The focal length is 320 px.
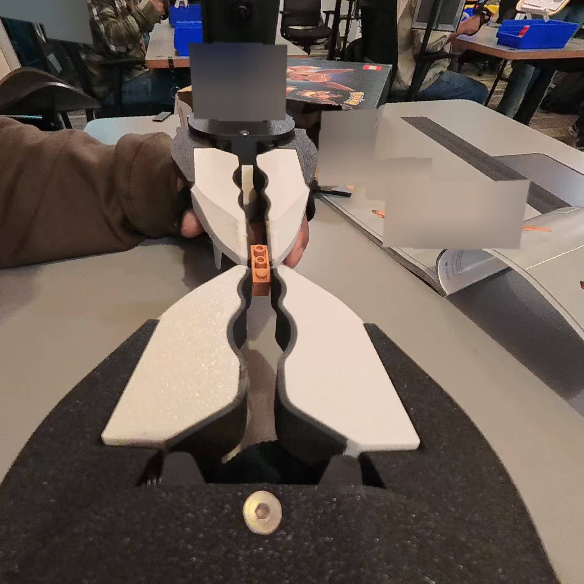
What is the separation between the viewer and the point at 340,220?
14.10 inches

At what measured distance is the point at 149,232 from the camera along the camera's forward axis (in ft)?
0.965

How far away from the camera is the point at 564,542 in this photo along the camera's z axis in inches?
6.65

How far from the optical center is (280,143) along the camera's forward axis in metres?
0.210

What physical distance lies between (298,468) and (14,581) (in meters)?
0.156

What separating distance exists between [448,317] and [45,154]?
1.196ft

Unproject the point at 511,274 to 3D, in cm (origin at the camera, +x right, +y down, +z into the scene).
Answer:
(19.7, -1.6, 31.1)

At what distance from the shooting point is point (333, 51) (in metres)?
4.064

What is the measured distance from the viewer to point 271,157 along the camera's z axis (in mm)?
196

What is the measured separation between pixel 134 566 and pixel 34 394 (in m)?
0.212

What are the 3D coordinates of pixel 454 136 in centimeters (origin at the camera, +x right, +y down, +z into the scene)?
(26.3, -25.8, 55.4)

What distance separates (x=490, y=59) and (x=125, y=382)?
628.5 cm

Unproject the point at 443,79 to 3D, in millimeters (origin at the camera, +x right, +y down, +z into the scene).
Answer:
(923, -1325, 2075)

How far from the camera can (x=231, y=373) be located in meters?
0.077

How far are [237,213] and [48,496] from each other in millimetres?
129

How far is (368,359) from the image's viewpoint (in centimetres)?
8.6

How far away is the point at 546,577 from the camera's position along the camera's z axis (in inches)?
2.02
